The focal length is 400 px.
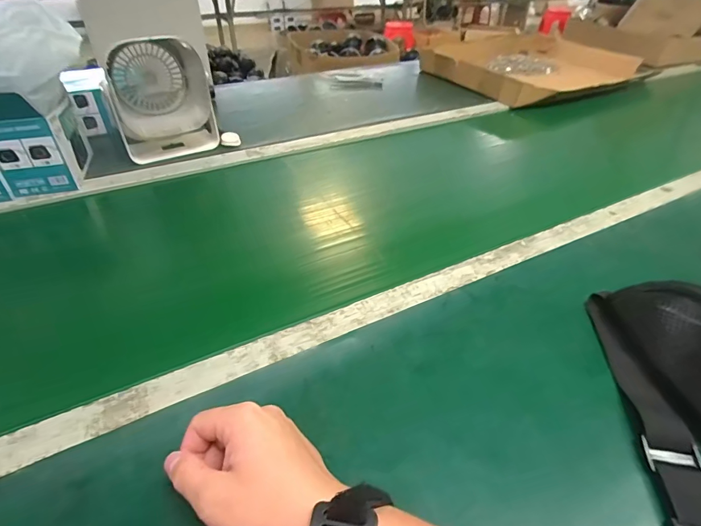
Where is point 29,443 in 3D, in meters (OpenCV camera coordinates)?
(-0.249, 0.140, 0.313)

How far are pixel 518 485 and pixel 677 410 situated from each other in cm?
16.1

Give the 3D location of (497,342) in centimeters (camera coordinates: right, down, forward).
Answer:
(14.7, 7.9, 40.1)

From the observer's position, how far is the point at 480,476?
296 millimetres

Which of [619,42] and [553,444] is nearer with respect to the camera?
[553,444]

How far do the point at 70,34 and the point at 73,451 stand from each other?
1.855ft

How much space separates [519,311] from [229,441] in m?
0.321

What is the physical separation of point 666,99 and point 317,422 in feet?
5.895

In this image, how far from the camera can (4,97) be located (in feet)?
1.705

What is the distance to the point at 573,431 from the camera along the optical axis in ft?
1.063

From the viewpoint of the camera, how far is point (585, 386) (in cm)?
36.0

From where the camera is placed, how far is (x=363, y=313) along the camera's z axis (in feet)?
1.406

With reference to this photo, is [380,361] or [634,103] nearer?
[380,361]

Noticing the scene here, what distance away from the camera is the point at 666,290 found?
15.01 inches

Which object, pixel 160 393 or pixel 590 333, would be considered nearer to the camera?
pixel 160 393

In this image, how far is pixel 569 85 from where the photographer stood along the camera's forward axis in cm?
135.9

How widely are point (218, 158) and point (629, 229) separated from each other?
0.665 metres

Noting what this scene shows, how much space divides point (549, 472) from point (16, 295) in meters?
0.755

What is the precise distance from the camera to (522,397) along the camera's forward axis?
0.351 m

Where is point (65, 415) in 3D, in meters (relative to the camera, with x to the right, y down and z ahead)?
(-0.234, 0.125, 0.331)

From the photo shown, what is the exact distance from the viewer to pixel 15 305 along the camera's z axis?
0.629 m

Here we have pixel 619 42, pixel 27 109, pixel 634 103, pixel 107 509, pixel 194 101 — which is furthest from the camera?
pixel 619 42

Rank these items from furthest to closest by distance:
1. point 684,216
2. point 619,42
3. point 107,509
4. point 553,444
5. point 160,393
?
point 619,42
point 684,216
point 160,393
point 553,444
point 107,509
